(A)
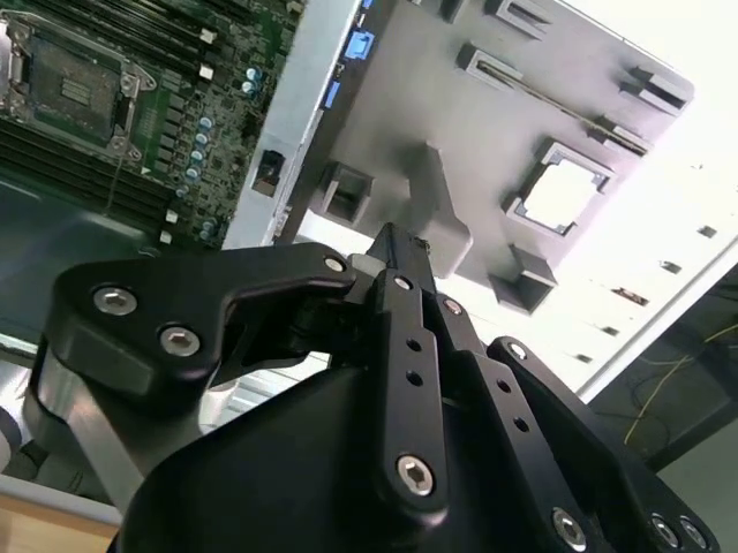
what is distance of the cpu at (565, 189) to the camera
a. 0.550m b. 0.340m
b.
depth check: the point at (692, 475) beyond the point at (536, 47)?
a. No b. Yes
b.
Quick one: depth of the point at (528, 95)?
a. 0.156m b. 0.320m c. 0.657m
b.
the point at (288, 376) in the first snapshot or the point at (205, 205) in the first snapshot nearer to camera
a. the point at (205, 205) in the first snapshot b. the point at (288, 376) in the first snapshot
a.
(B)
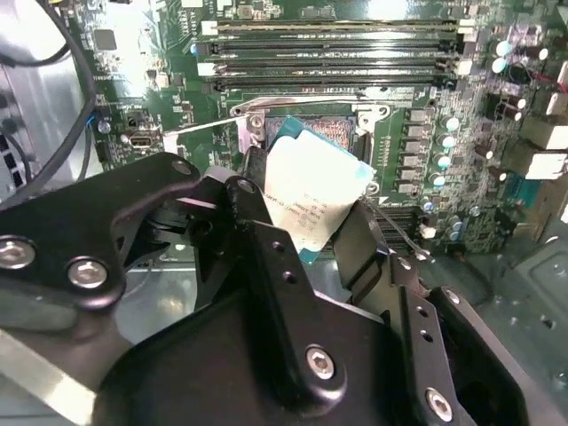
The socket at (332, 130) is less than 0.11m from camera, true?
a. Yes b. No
b.
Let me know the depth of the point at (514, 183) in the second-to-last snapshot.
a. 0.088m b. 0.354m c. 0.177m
b.
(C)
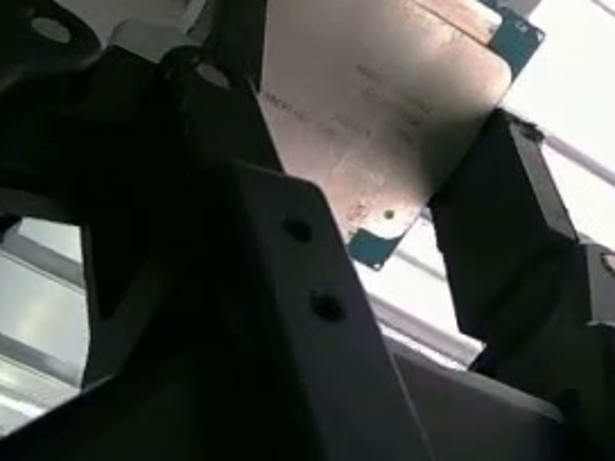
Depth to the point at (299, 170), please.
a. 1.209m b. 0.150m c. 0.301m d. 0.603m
b.
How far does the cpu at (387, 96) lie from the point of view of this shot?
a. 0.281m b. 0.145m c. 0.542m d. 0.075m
b.
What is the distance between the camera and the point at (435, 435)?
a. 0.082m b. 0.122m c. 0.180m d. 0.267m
a.
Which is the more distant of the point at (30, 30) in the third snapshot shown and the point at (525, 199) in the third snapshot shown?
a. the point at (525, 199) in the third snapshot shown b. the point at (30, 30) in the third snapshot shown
a.
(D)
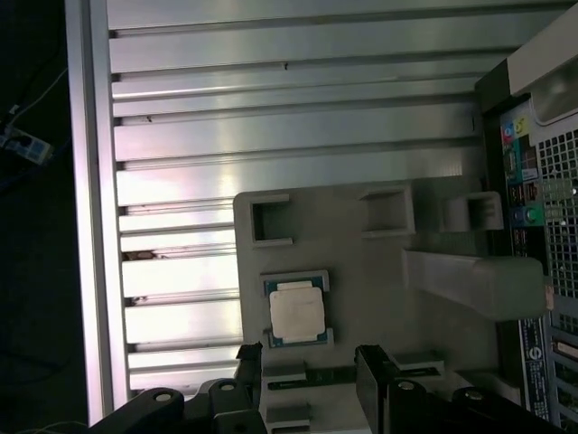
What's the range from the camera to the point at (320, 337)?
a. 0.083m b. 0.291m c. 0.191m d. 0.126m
b.
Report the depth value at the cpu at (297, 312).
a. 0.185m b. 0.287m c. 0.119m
b.
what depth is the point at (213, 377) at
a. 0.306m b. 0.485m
a.
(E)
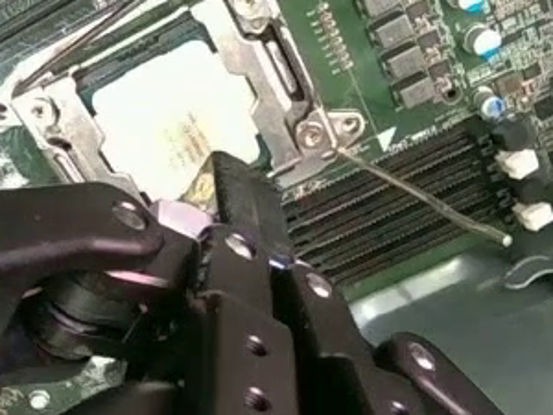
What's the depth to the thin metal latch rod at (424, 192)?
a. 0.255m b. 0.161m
a.
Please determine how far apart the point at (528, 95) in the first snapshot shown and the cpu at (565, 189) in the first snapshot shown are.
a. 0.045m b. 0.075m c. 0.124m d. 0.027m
b.
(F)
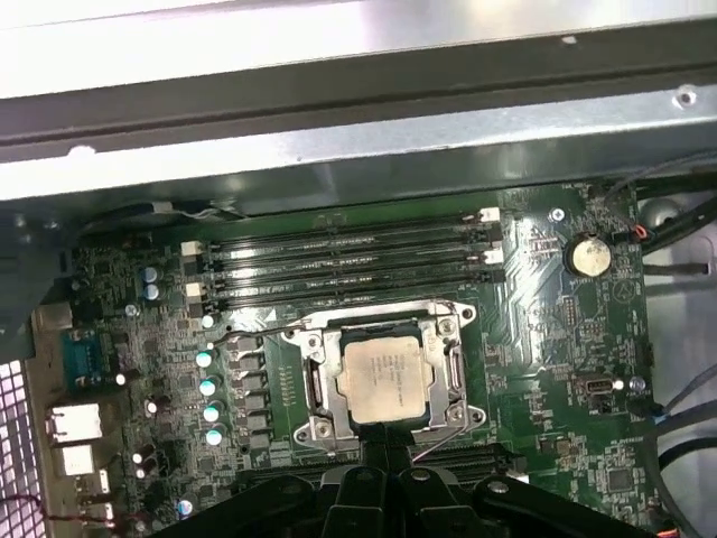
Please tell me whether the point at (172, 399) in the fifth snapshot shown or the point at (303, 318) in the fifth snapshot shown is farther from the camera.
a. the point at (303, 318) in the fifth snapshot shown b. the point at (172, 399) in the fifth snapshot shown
a.
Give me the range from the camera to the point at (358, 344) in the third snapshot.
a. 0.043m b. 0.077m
b.
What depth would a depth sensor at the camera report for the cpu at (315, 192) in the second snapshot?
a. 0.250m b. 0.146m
b.
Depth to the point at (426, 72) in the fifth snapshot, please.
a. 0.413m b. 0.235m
b.
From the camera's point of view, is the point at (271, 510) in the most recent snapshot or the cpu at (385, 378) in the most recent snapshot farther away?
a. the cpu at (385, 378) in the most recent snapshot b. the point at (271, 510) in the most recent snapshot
a.
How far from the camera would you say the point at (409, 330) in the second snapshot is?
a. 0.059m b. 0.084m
b.
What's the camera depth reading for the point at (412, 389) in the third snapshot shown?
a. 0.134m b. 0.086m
b.
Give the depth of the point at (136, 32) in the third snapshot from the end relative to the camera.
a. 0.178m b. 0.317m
b.
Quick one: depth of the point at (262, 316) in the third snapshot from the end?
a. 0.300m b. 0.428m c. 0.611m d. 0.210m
a.
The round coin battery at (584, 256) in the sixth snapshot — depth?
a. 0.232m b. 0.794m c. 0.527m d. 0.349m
a.
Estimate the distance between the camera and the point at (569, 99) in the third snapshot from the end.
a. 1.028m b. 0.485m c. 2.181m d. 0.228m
d.
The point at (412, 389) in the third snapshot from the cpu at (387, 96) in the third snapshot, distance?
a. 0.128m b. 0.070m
b.
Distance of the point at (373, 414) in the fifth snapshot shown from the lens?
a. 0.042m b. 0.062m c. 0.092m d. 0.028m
c.
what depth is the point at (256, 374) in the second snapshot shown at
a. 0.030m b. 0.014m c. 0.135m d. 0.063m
d.
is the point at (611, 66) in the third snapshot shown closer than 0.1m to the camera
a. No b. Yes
a.
